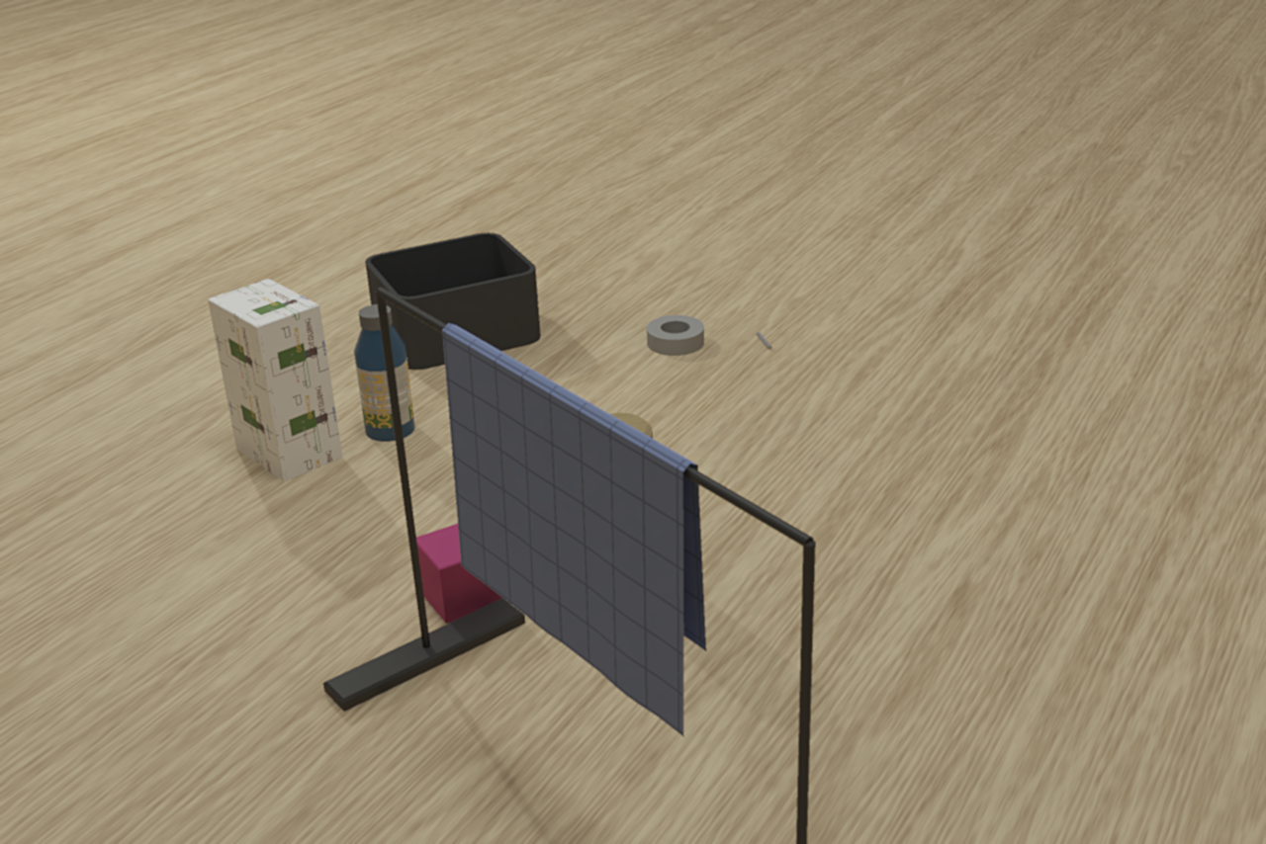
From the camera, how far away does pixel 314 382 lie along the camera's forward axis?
52.40 inches

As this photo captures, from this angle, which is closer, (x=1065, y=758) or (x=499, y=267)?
(x=1065, y=758)

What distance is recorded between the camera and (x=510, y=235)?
1.869 meters

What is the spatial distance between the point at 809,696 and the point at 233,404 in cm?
80.7

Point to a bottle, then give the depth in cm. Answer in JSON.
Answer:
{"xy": [377, 378], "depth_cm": 137.3}

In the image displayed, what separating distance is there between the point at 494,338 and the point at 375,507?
318mm

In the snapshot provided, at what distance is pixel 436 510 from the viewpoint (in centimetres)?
129.4

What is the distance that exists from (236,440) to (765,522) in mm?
823

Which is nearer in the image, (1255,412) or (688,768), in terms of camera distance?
(688,768)

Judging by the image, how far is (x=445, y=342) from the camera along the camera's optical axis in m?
0.900

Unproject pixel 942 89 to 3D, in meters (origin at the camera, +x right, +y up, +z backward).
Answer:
(0.501, 0.540, -2.365)

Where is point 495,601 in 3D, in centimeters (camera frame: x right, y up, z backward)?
(-11.0, -14.3, -116.1)

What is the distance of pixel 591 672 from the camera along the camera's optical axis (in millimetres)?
1086

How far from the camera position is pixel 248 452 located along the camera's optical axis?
1.383 meters

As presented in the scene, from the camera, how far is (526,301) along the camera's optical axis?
5.118 feet

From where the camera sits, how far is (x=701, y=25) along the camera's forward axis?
279.5 cm

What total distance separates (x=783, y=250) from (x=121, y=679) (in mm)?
985

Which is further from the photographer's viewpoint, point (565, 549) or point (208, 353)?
point (208, 353)
